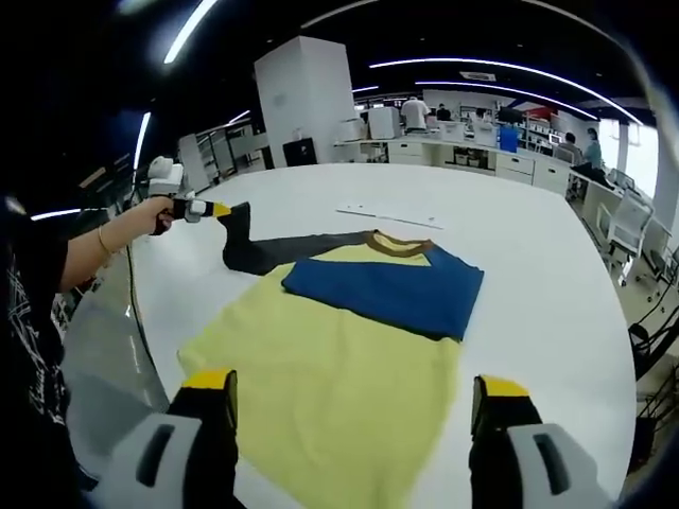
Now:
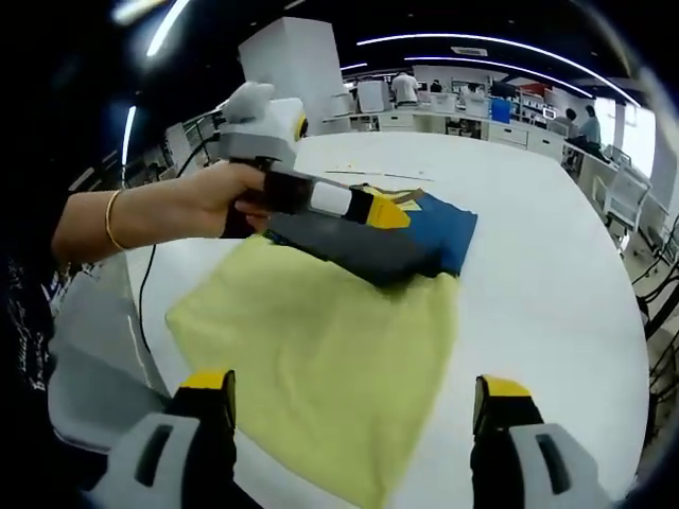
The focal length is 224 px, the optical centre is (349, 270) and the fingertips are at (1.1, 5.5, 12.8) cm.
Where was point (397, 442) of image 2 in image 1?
[400, 480]
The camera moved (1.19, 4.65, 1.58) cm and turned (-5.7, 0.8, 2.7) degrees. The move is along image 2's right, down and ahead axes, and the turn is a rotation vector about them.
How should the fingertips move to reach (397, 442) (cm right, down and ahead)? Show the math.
Same point in image 1: (400, 480)
Lens distortion: too large to triangulate
Depth by eye ≈ 12.8 cm
Right of the camera ≈ 3.6 cm
Down from the camera ≈ 12.8 cm
From the fingertips = (right, down, depth) − fingertips = (3.6, 12.8, 12.8) − (1.1, 5.5, 12.8) = (2.5, 7.3, 0.0) cm
Between the fingers? no
